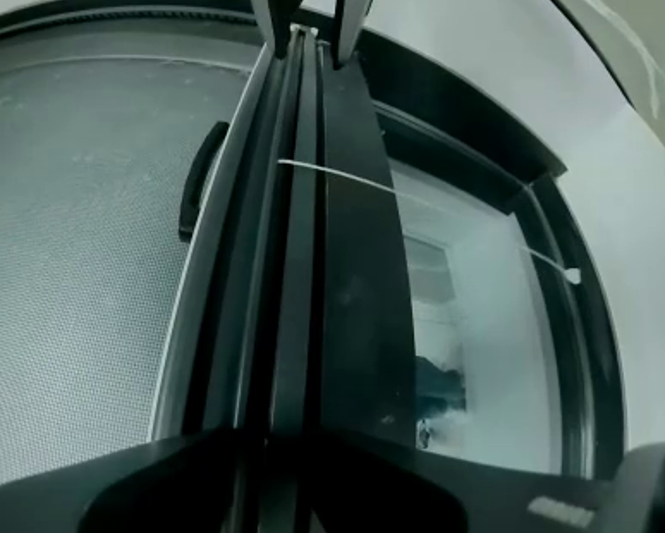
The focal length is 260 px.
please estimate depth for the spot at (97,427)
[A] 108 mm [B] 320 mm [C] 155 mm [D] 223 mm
[A]
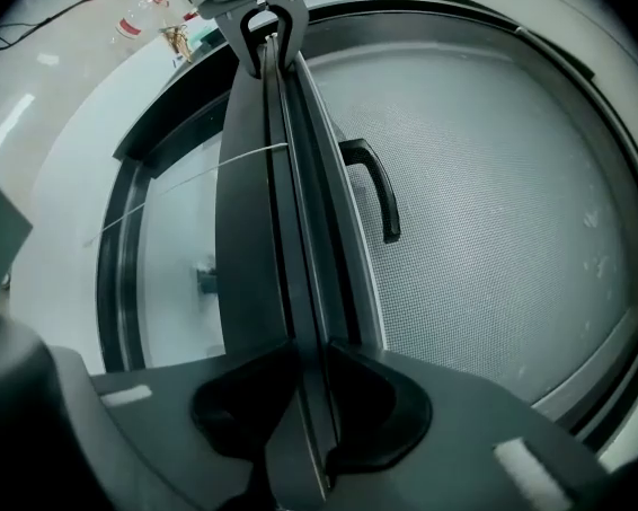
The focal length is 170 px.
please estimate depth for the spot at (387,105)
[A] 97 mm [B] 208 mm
[B]
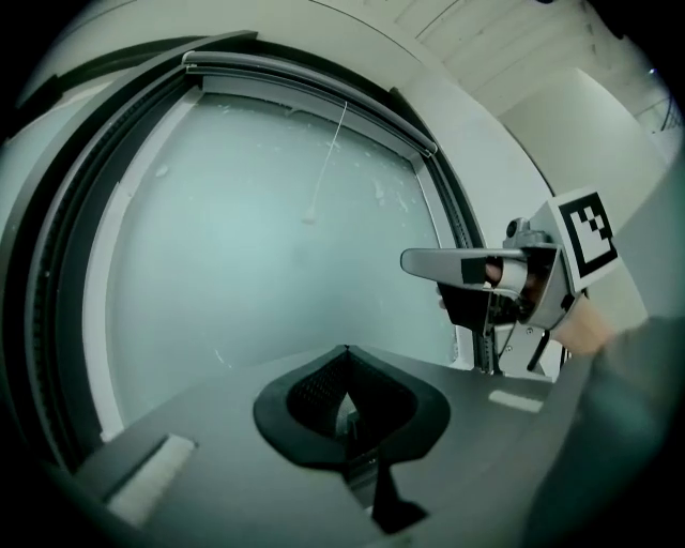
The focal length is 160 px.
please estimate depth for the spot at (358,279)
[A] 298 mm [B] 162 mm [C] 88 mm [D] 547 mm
[A]
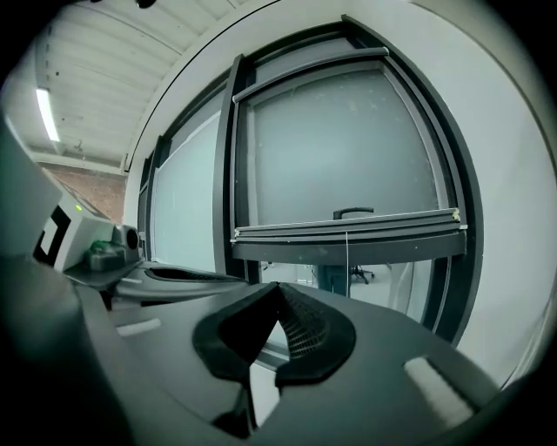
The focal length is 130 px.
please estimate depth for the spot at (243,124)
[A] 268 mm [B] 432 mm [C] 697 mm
[C]
